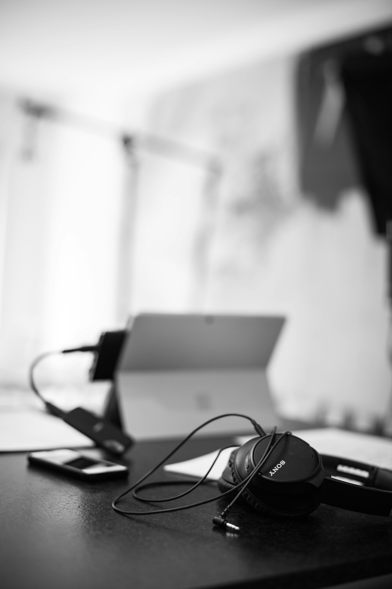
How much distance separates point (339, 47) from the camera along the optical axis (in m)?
3.52

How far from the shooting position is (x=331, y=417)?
3.39 meters

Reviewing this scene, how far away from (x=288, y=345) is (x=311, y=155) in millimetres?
1202

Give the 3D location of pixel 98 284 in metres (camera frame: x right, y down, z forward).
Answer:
(-0.75, -0.08, 4.38)

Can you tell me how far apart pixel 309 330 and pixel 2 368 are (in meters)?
2.12

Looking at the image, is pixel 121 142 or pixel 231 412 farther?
pixel 121 142

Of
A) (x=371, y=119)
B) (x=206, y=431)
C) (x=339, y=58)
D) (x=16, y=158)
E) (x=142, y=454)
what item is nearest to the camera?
(x=142, y=454)

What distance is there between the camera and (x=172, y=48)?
3.97 meters

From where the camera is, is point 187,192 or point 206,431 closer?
point 206,431

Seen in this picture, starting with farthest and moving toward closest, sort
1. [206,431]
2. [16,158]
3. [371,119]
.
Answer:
[16,158], [371,119], [206,431]

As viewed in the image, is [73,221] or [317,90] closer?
[317,90]

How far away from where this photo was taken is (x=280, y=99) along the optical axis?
12.4 feet

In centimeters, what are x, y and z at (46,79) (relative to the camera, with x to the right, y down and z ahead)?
(-123, -176, 463)

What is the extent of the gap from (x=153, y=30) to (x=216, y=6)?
498 millimetres

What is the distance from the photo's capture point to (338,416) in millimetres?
3348

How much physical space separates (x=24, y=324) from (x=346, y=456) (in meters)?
3.37

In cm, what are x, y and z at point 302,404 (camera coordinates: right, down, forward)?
(67, 69, 354)

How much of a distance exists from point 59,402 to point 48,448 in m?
2.93

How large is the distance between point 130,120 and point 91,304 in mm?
1765

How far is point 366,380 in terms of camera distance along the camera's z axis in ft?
10.6

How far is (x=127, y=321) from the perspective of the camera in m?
1.25

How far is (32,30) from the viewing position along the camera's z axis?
3.69m

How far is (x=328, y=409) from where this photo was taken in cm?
340
